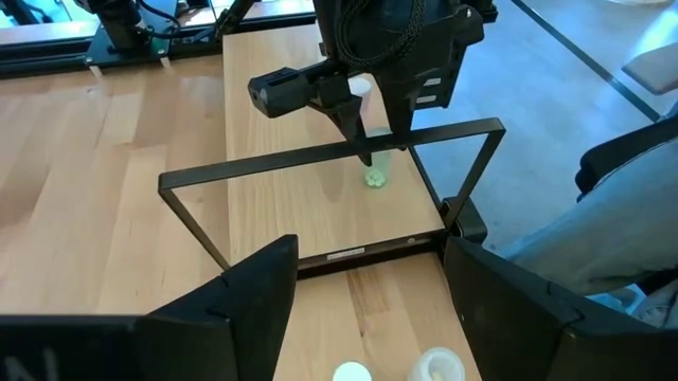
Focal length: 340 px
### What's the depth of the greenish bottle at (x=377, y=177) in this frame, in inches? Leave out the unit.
14.1

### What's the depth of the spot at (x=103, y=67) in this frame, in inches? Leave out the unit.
21.5

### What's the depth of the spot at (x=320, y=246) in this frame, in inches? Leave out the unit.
12.3

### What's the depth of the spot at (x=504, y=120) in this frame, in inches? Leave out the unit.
69.7

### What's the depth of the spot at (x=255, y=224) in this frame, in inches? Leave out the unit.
12.8

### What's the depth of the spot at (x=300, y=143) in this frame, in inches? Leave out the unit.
15.4

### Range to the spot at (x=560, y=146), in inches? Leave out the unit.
65.1

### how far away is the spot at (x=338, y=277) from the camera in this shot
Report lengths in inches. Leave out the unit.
13.4

